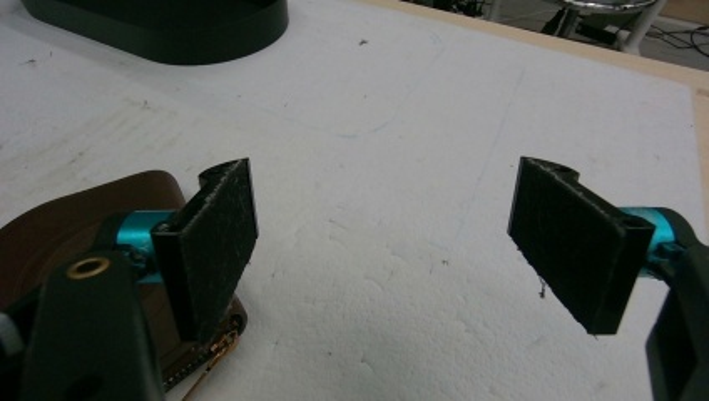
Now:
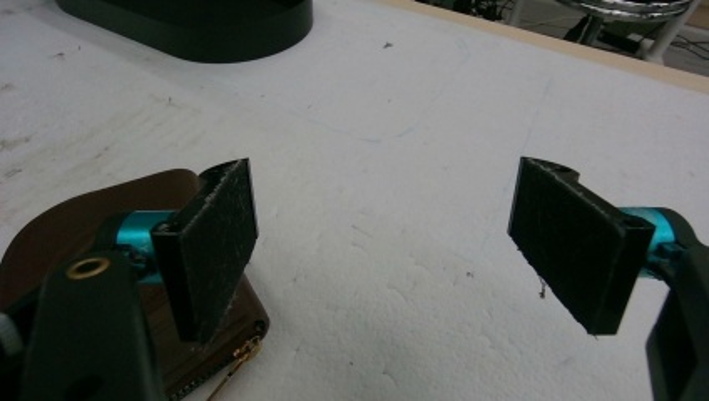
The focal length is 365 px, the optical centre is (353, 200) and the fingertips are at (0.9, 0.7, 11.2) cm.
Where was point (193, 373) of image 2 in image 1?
[171, 369]
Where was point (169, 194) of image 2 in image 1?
[146, 196]
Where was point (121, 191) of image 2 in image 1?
[95, 194]
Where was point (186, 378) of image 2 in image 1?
[165, 374]
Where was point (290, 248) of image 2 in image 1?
[268, 244]
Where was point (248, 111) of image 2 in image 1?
[224, 111]
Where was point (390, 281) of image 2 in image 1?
[367, 272]
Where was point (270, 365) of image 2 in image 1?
[248, 358]
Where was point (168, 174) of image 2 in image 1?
[143, 176]
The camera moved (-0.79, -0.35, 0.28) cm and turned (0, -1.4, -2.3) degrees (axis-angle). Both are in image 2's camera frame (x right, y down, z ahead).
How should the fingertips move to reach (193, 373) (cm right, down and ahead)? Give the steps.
In image 1: (171, 369)
Lens distortion: small
Corrected for the turn = (171, 369) rotated by (0, 1.4, 2.3) degrees = (175, 360)
Disparity in x = 175 - 193 = -18 px
Pixels from centre = 175 - 353 = -178 px
Depth = (focal length * move right - pixels from centre * move ahead) / disparity = (365 * (-0.79) - (-178) * 0.28) / (-18) = (-288.35 - (-49.84)) / (-18) = -238.51 / (-18) = 13.3 cm
Right of the camera = (x - centre x) * depth / focal length = (193 - 353) * 13.3 / 365 = -5.8 cm
Down from the camera = (y - centre y) * depth / focal length = (373 - 200) * 13.3 / 365 = 6.3 cm
From the fingertips = (right, down, depth) - fingertips = (-5.8, 6.3, 13.3) - (0.9, 0.7, 11.2) = (-6.7, 5.6, 2.1) cm
Between the fingers? no
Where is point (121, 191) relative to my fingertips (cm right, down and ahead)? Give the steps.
In image 1: (95, 194)
Lens distortion: small
Corrected for the turn = (95, 194) rotated by (0, 1.4, 2.3) degrees = (109, 184)
Disparity in x = 109 - 121 = -12 px
Pixels from centre = 109 - 353 = -244 px
Depth = (focal length * move right - pixels from centre * move ahead) / disparity = (365 * (-0.79) - (-244) * 0.28) / (-12) = (-288.35 - (-68.32)) / (-12) = -220.03 / (-12) = 18.3 cm
Right of the camera ~ -11.8 cm
Down from the camera ~ -0.4 cm
From the fingertips = (right, down, depth) - fingertips = (-11.8, -0.4, 18.3) - (0.9, 0.7, 11.2) = (-12.7, -1.1, 7.1) cm
Between the fingers? no
